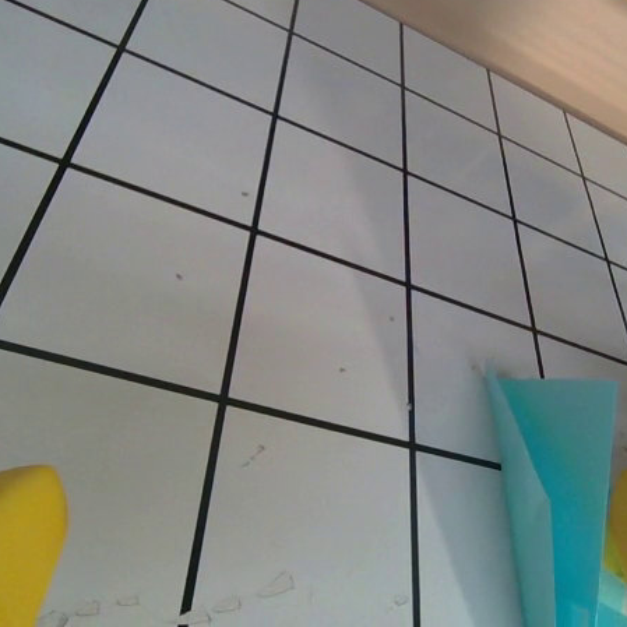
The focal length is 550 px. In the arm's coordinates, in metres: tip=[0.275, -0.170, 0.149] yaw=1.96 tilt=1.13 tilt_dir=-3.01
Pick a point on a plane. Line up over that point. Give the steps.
Plane: pixel (562, 475)
Spot straight below the gripper: (149, 587)
Error right in the image ~ 0.175 m
Error up in the image ~ 0.053 m
Image right, in the arm's axes = (cos(yaw), sin(yaw)) = (cos(1.96), sin(1.96)) = (-0.379, 0.925)
Image up, in the arm's axes = (-sin(yaw), cos(yaw)) = (-0.925, -0.379)
Move = error right * image right + error up * image up = 0.175 * (-0.379, 0.925) + 0.053 * (-0.925, -0.379) = (-0.115, 0.142) m
New position = tip + move = (0.275, -0.170) + (-0.115, 0.142) = (0.160, -0.028) m
Distance to move = sqrt((-0.115)**2 + 0.142**2) = 0.183 m
Lined up already (within 0.02 m)? 0.183 >= 0.02, so no
